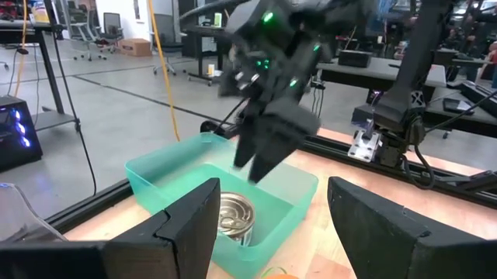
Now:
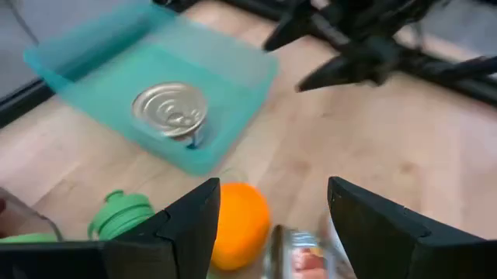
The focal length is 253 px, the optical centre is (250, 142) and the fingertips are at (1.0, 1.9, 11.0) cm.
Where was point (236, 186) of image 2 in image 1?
[278, 275]
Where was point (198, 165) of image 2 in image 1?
[244, 262]
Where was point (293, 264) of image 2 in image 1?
out of view
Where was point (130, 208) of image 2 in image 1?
out of view
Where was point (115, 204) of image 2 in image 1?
out of view
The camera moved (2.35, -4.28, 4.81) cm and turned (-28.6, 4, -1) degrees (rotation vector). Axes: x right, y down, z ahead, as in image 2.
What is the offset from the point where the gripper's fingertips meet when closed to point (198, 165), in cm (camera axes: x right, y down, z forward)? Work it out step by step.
Match in image 1: (244, 262)
Lens distortion: small
Corrected for the turn = (244, 262) rotated by (28.6, -4, 1) degrees = (226, 128)
Shift in y = 128 − 165 = -37 px
Pixels from centre = 128 − 142 = -14 px
Depth = (focal length × move down − pixels from centre × move ahead) / shift = (253 × (-4.28) − (-14) × 4.81) / (-37) = (-1082.84 − (-67.34)) / (-37) = -1015.5 / (-37) = 27.4 cm
Right of the camera = (x − centre x) × depth / focal length = (198 − 250) × 27.4 / 253 = -5.6 cm
Down from the camera = (y − centre y) × depth / focal length = (165 − 142) × 27.4 / 253 = 2.5 cm
Offset = (right, down, depth) − fingertips = (-5.6, 2.5, 27.4) − (1.0, 1.9, 11.0) = (-6.6, 0.6, 16.4) cm
Between the fingers? no
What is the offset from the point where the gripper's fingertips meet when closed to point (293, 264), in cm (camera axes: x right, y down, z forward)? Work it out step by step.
Match in image 1: out of view, so can't triangulate
Depth by eye ≈ 17.8 cm
Right of the camera = (x − centre x) × depth / focal length = (293 − 250) × 17.8 / 253 = 3.0 cm
Down from the camera = (y − centre y) × depth / focal length = (264 − 142) × 17.8 / 253 = 8.6 cm
Offset = (right, down, depth) − fingertips = (3.0, 8.6, 17.8) − (1.0, 1.9, 11.0) = (2.0, 6.7, 6.8) cm
Between the fingers? no
